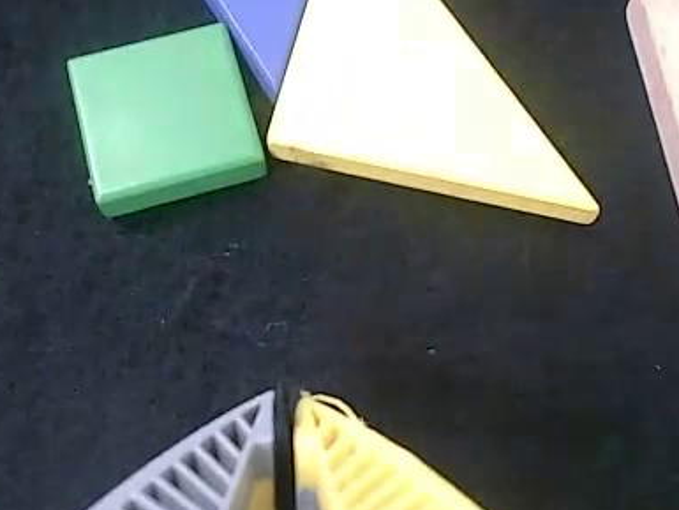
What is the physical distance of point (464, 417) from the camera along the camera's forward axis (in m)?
0.146

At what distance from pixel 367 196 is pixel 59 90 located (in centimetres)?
7.1

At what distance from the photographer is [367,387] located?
149mm

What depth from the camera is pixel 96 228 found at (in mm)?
163

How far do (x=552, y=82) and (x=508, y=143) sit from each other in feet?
0.072

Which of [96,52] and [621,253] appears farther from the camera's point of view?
[96,52]

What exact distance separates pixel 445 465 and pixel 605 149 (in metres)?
0.071

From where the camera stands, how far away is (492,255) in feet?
0.511

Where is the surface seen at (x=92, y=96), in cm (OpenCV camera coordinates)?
(-5.0, -3.2, 16.3)

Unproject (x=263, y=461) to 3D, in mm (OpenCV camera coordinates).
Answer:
(-11, 30, 116)

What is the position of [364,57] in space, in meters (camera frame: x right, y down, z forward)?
(0.005, -0.040, 0.164)

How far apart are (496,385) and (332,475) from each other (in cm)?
4.6

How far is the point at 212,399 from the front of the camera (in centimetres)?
14.9

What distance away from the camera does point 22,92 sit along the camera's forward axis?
17.5cm

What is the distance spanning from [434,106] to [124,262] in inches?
2.72

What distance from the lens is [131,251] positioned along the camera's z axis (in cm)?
16.0

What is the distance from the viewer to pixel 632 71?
16.7 cm

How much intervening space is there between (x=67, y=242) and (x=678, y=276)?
0.394ft

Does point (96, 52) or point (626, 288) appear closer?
point (626, 288)

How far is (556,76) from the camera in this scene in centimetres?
16.8
